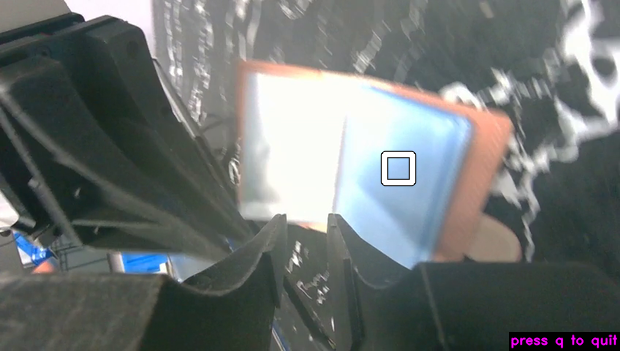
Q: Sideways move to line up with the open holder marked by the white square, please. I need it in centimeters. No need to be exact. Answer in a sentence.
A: The arm's lateral step to align the jaws with the open holder marked by the white square is 4 centimetres to the right.
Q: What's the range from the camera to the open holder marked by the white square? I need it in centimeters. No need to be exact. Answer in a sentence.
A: Relative to the camera, the open holder marked by the white square sits at a depth of 15 centimetres.
